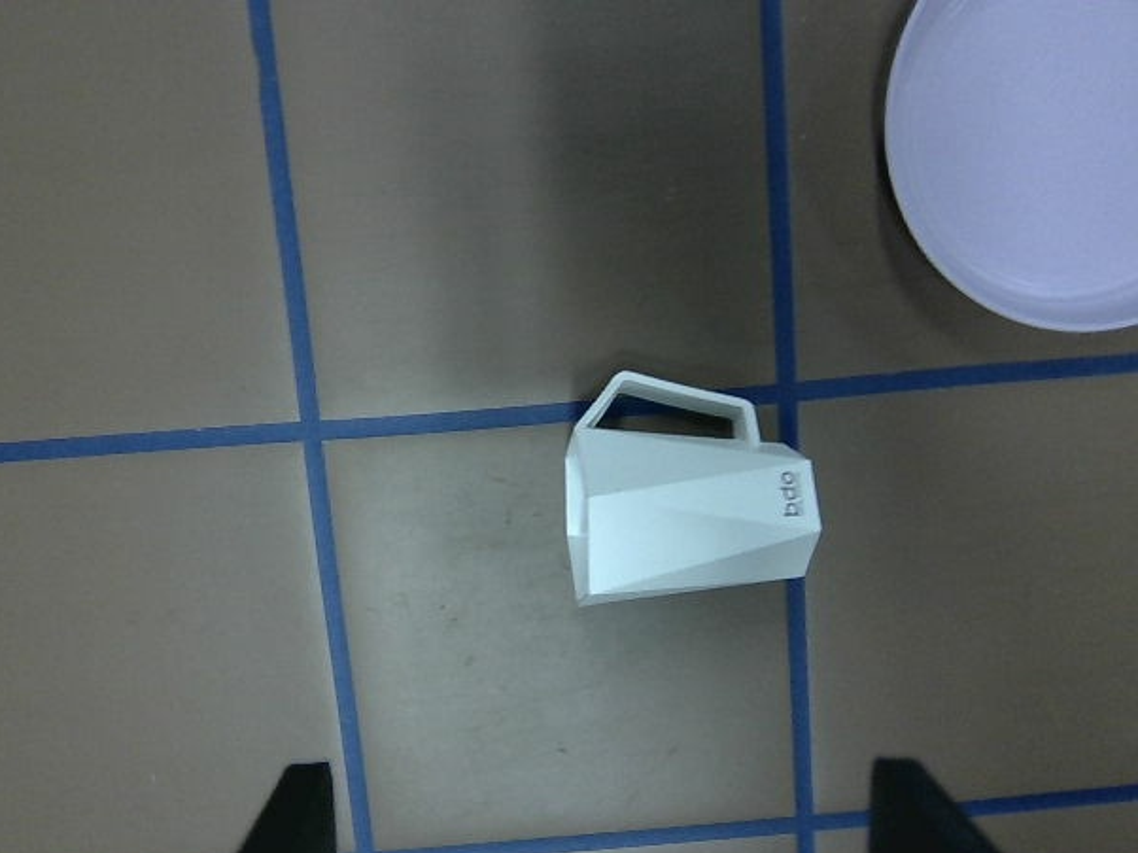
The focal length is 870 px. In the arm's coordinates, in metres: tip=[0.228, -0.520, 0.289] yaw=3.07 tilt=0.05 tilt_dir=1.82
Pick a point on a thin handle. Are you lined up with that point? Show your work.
Thin handle: at (683, 384)
Where the gripper would land: (553, 483)
Gap right in the image: about 0.063 m
Gap up in the image: about 0.051 m
Image right, in the arm's axes = (cos(yaw), sin(yaw)) = (cos(3.07), sin(3.07)) = (-0.997, 0.072)
Image up, in the arm's axes = (-sin(yaw), cos(yaw)) = (-0.072, -0.997)
Move = gap right * image right + gap up * image up = 0.063 * (-0.997, 0.072) + 0.051 * (-0.072, -0.997) = (-0.066, -0.046) m
Target = tip + move = (0.228, -0.520) + (-0.066, -0.046) = (0.162, -0.566) m
Distance to move = sqrt((-0.066)^2 + (-0.046)^2) = 0.080 m
Lined up (within 0.02 m)? 0.080 >= 0.02, so no
